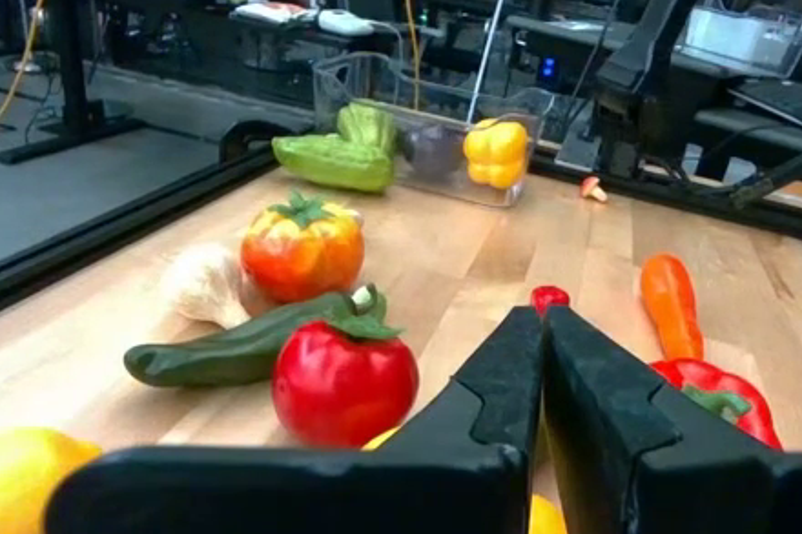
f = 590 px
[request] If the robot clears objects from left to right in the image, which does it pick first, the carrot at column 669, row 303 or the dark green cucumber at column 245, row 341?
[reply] the dark green cucumber
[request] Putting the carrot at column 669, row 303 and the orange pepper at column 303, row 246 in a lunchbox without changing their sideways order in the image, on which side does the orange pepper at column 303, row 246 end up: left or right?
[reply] left
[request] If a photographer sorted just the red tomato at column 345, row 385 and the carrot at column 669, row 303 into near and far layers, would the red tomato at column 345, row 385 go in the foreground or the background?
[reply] the foreground
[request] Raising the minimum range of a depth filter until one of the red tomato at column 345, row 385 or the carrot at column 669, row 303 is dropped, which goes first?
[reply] the red tomato
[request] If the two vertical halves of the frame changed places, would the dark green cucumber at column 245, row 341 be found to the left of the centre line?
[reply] no
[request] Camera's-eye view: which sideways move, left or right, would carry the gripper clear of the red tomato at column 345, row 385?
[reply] right
